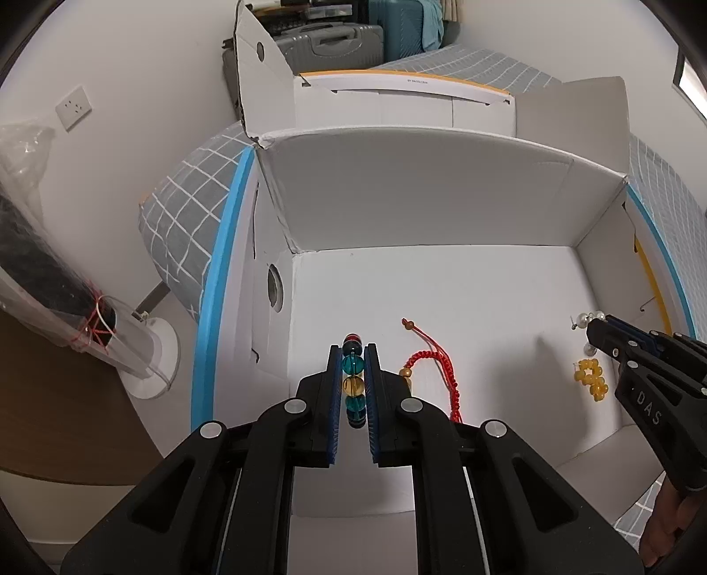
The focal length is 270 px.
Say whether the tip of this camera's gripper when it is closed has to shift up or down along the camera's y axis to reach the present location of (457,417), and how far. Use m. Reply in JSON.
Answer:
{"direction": "down", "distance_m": 0.058}

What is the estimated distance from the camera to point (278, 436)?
0.200 feet

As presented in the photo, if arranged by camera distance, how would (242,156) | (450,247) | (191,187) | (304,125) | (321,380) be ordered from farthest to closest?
(304,125), (191,187), (450,247), (242,156), (321,380)

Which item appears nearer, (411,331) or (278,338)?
(278,338)

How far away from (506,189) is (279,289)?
193mm

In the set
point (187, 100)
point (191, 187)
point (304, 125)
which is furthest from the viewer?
point (187, 100)

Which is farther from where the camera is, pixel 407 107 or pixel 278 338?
pixel 407 107

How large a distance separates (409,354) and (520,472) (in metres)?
0.152

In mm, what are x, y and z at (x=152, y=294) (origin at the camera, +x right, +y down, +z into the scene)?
(-731, 15, 807)

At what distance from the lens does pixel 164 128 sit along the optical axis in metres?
0.527

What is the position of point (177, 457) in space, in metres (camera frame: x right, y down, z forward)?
(-0.044, 0.042, 0.049)

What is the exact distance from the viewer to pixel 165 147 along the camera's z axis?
0.566 meters

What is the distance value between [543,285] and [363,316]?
18.4 centimetres

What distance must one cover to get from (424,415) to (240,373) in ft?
0.259

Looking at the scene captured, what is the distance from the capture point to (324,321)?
213mm

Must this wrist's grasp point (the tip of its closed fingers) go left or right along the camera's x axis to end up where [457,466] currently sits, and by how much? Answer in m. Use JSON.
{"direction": "right", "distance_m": 0.025}

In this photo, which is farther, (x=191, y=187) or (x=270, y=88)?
(x=191, y=187)

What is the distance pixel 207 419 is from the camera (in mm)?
76

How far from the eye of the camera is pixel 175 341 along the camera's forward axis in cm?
75.4

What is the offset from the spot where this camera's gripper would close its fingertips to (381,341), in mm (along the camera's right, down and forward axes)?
(23, 4, 74)

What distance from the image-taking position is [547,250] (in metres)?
0.242

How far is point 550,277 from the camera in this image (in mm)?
227

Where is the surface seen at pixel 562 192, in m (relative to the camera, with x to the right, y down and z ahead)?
(0.185, -0.086, 0.174)

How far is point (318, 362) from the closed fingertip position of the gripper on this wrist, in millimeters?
75

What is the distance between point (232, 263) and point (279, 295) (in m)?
0.085

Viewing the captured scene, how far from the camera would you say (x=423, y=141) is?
147 mm

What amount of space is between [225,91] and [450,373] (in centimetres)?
90.1
